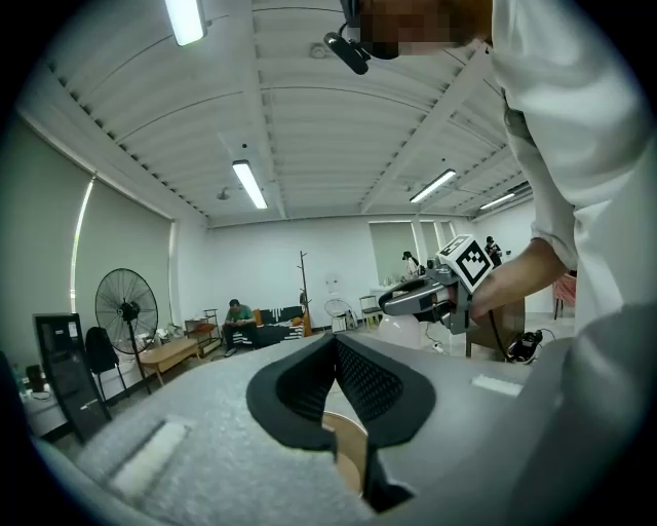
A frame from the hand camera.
depth to the seated person	2.6 m
